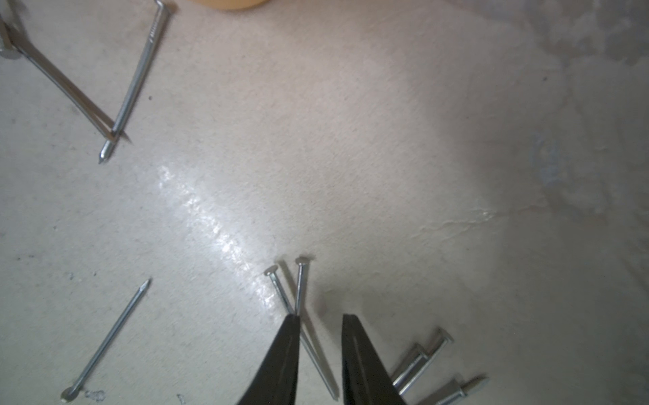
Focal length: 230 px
1. Find the depth of the blurred nail seen at (78,103). In millimetres, please.
107mm
2. Along the viewing direction, how far away is point (306,159) in millimetres?
109mm
3. does point (531,126) sit further than 200mm away from the lens
no
4. Which has the larger distance to the camera, point (537,215) or point (353,356)?
point (537,215)
5. Say whether point (277,124) is located less than 79mm from the camera that shot this.
no
6. what is distance between the blurred nail seen at (78,103) and point (353,356)
In millimetres, please.
158mm
7. Give me the direct distance from point (173,107) to point (306,159). In millimetres, please.
68mm
